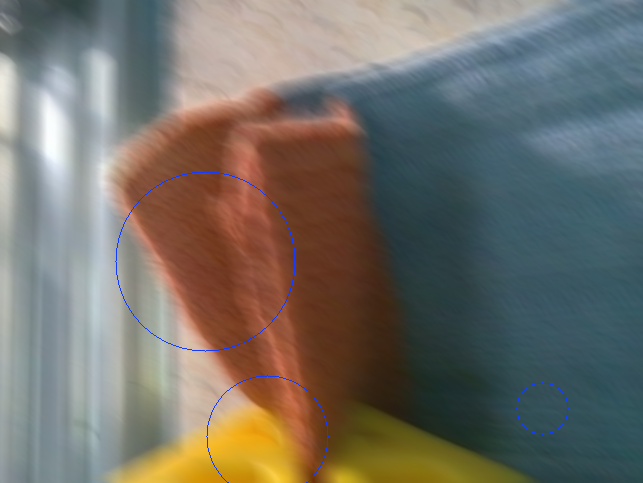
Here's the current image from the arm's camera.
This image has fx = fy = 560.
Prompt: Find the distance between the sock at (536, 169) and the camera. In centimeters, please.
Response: Approx. 8.9 centimeters.

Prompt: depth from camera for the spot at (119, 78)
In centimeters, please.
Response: Approx. 16.2 centimeters.

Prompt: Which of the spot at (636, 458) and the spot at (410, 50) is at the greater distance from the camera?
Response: The spot at (410, 50).

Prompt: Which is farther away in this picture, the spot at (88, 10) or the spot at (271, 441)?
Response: The spot at (88, 10).

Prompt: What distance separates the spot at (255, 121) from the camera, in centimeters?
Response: Approx. 9.2 centimeters.

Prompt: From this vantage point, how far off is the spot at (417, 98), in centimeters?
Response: Approx. 9.9 centimeters.

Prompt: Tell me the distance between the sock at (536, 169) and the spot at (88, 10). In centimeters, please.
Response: Approx. 15.1 centimeters.

